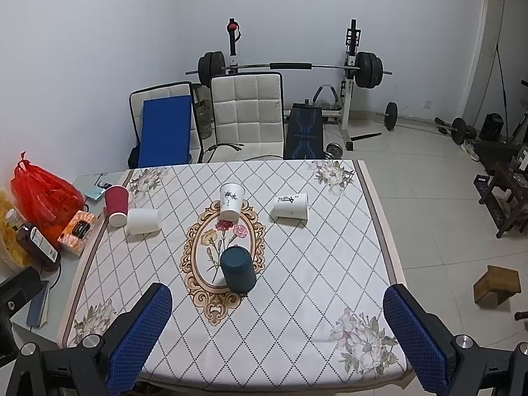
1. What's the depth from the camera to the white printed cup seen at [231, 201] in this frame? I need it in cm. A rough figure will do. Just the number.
68
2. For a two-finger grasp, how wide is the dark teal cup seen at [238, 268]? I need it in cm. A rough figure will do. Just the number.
7
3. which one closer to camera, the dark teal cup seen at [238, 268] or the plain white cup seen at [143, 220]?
dark teal cup
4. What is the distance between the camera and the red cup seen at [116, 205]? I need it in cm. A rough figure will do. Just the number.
68
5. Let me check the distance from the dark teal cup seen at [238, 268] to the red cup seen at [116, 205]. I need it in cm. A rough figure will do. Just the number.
46
